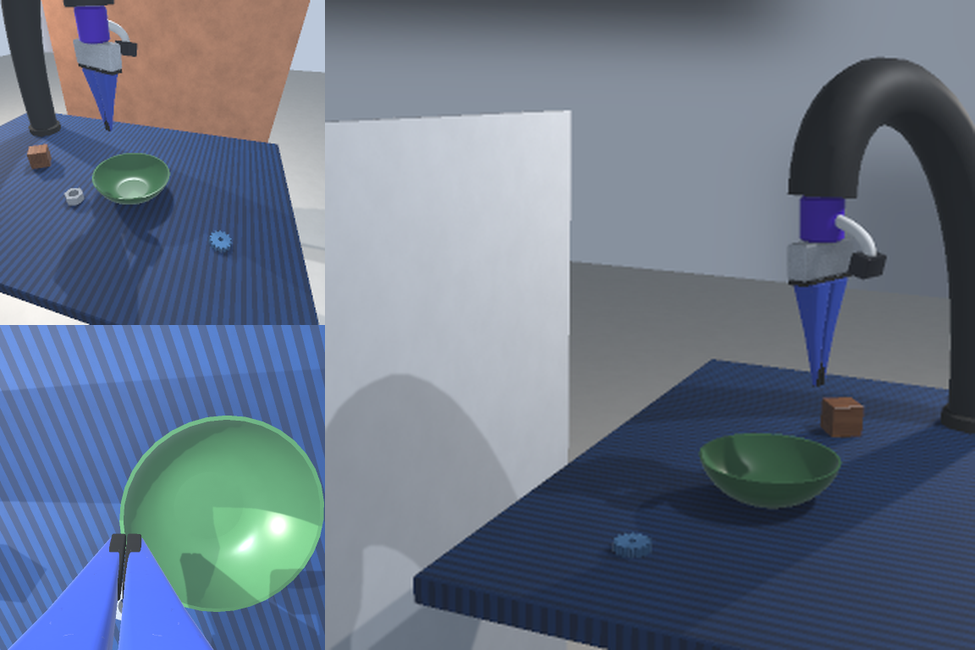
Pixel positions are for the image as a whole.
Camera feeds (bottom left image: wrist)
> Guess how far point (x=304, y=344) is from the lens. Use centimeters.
24.1 cm
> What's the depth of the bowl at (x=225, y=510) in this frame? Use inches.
10.2 in
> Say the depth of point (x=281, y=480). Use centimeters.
24.0 cm
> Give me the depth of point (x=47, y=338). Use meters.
0.224 m
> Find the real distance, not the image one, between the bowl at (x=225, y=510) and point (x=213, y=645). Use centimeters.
14.5 cm
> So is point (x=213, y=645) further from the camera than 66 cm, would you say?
no
